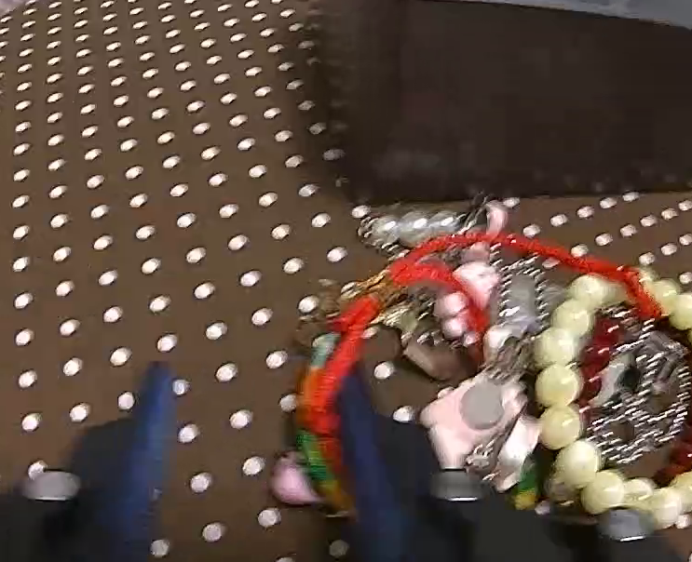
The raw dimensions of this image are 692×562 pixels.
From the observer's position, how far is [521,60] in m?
0.128

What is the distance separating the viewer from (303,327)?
0.457 feet

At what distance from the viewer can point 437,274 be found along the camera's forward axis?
0.137m

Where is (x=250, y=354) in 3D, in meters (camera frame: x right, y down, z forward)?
(-0.022, 0.017, 0.133)

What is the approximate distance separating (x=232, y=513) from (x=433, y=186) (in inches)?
4.03

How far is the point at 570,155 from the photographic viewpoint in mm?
161

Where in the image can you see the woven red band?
[327, 397]

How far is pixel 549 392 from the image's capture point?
0.386ft

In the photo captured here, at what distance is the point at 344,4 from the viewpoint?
0.146 metres

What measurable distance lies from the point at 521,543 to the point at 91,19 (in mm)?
234

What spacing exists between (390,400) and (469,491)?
5.3 centimetres

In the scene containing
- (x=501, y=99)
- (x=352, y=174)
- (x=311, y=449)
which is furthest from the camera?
(x=352, y=174)

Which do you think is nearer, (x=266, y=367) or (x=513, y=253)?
(x=266, y=367)

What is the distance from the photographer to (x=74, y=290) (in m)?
0.135

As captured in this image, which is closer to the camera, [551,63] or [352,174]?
[551,63]

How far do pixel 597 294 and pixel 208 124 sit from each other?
4.97 inches

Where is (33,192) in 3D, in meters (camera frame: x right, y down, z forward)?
(-0.092, -0.026, 0.151)

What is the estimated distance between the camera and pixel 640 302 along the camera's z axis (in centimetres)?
13.3
